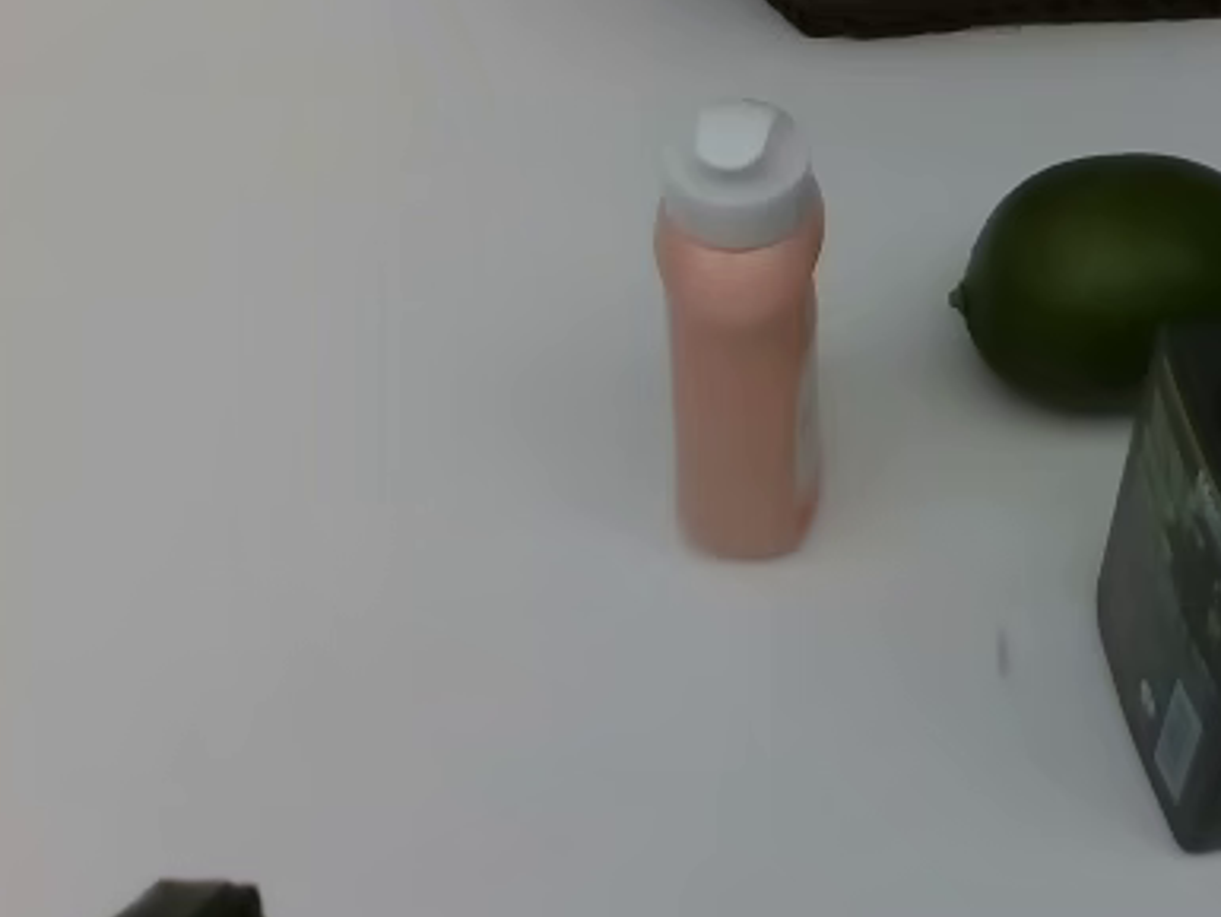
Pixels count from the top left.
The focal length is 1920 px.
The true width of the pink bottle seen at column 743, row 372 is 2.8 centimetres.
